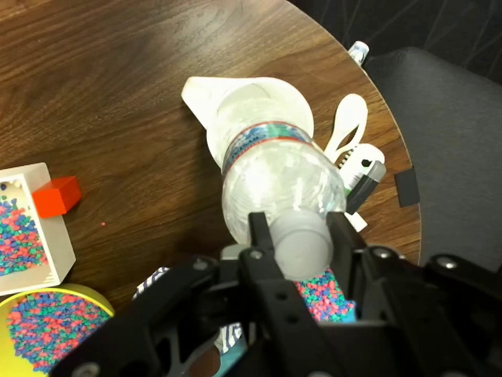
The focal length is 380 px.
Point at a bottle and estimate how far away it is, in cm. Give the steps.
Location: (283, 181)
Endpoints: (222, 198), (340, 177)
Apparent span = √((340 - 222)² + (198 - 177)²) = 120 px
Physical span ≈ 6.1 cm
Distance = focal length × physical span / apparent span = 380 × 6.1 / 120 = 19.3 cm
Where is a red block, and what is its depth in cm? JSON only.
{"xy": [57, 195], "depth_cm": 41.1}
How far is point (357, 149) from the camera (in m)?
0.467
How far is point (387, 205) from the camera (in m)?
0.515
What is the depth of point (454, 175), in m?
1.258
